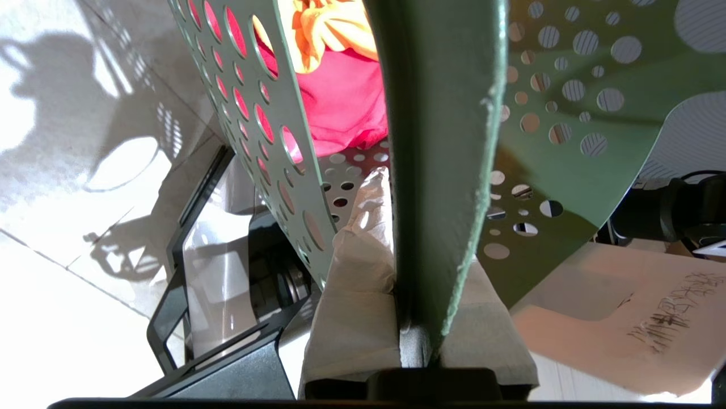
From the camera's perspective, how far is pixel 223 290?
1.664 ft

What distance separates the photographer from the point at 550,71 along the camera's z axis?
0.840 feet

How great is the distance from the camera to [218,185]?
480 mm
